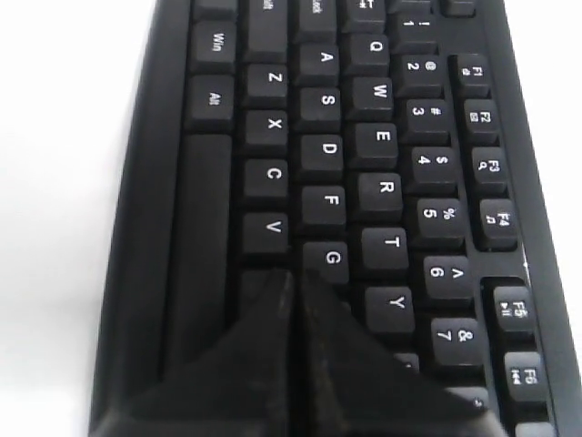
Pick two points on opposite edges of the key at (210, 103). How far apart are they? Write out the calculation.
True size: about 1.6 cm
Opposite edges: (187, 103), (232, 104)
Apparent size = sqrt((232 - 187)^2 + (104 - 103)^2) = 45 px
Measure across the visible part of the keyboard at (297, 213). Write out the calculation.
True size: about 14.4 cm
Opposite edges: (119, 209), (547, 219)
Apparent size = sqrt((547 - 119)^2 + (219 - 209)^2) = 428 px
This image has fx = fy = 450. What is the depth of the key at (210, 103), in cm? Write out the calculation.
Distance from the camera = focal length * true size / apparent size = 450 * 1.6 / 45 = 16.0 cm
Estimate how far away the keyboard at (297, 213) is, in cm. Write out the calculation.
Distance from the camera = focal length * true size / apparent size = 450 * 14.4 / 428 = 15.1 cm
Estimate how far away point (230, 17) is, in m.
0.172
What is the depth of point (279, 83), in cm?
16.2
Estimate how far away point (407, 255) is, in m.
0.142
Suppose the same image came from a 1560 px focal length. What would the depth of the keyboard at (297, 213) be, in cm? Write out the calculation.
Distance from the camera = focal length * true size / apparent size = 1560 * 14.4 / 428 = 52.5 cm
